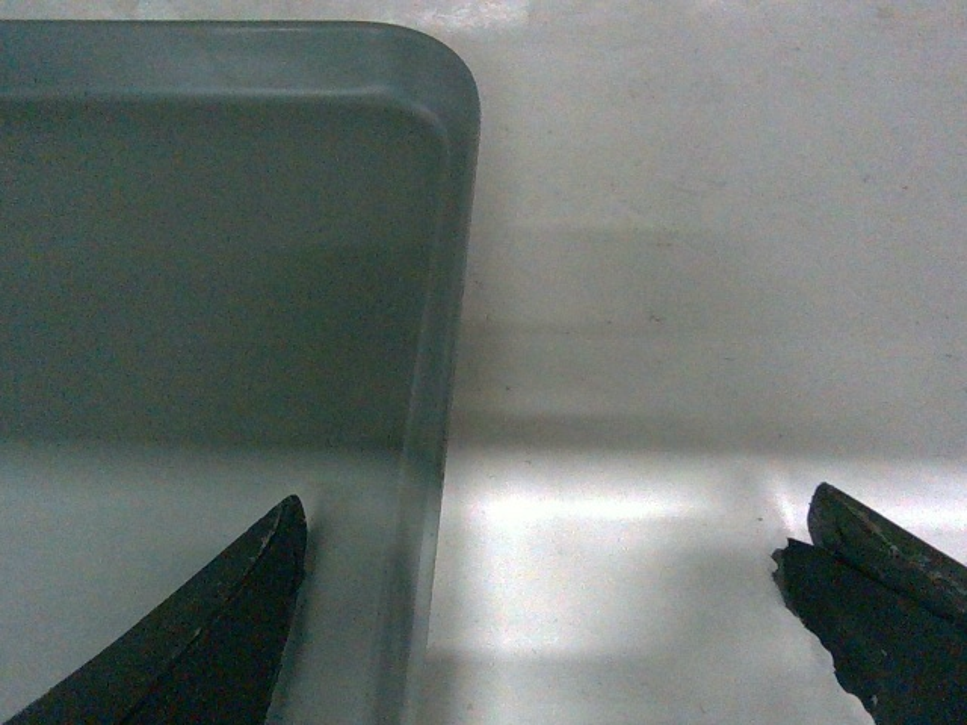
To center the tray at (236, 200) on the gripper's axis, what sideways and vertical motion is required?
left by 0.071 metres / up by 0.034 metres
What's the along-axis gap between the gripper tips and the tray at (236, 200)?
~0.067 metres
